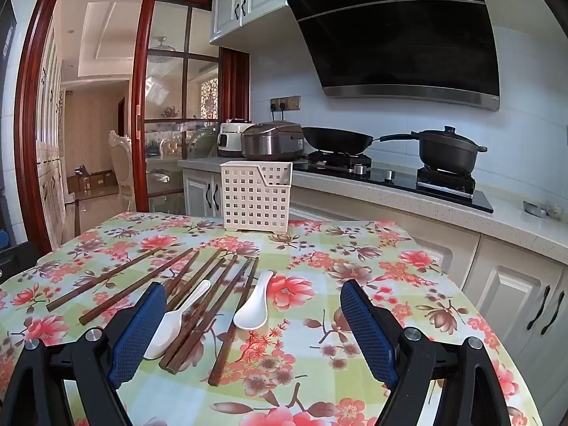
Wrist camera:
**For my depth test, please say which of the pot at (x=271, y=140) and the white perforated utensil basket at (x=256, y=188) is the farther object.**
The pot

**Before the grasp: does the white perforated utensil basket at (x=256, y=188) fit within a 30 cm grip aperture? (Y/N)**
Y

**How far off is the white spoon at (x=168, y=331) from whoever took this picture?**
21.9 cm

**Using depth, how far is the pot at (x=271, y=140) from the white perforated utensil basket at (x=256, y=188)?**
74.4 cm

